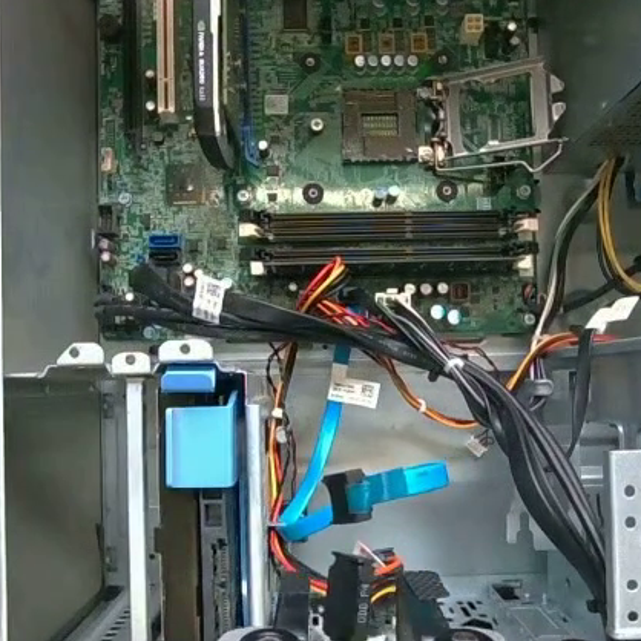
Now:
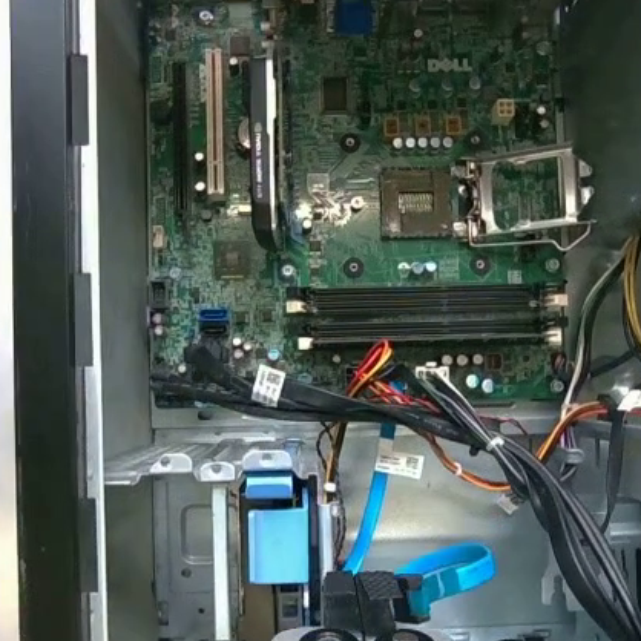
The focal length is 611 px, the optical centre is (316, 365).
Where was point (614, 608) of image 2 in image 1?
[575, 529]
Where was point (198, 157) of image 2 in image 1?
[148, 74]
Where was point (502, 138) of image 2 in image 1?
[471, 58]
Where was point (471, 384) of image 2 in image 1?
[436, 314]
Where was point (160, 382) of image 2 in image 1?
[102, 306]
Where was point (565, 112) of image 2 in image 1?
[538, 33]
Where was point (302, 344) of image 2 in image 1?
[255, 268]
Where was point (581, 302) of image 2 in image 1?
[554, 232]
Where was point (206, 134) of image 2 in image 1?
[156, 49]
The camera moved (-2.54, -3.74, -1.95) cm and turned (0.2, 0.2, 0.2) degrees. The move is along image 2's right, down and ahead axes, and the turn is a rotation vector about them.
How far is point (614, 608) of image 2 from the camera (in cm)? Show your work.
In image 1: (575, 529)
Lens distortion: small
Corrected for the turn = (575, 529) rotated by (-0.2, -0.2, -0.2) degrees = (573, 530)
Disparity in y = 530 - 608 = -78 px
Pixels from centre = 530 - 365 = 165 px
Depth = (focal length * move down - pixels from centre * move ahead) / disparity = (611 * (-3.74) - 165 * (-1.95)) / (-78) = (-2285.14 - (-321.75)) / (-78) = -1963.39 / (-78) = 25.2 cm
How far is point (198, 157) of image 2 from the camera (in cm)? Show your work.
In image 1: (148, 74)
Lens distortion: small
Corrected for the turn = (148, 74) rotated by (-0.2, -0.2, -0.2) degrees = (145, 77)
Disparity in y = 77 - 157 = -80 px
Pixels from centre = 77 - 365 = -288 px
Depth = (focal length * move down - pixels from centre * move ahead) / disparity = (611 * (-3.74) - (-288) * (-1.95)) / (-80) = (-2285.14 - 561.6) / (-80) = -2846.74 / (-80) = 35.6 cm
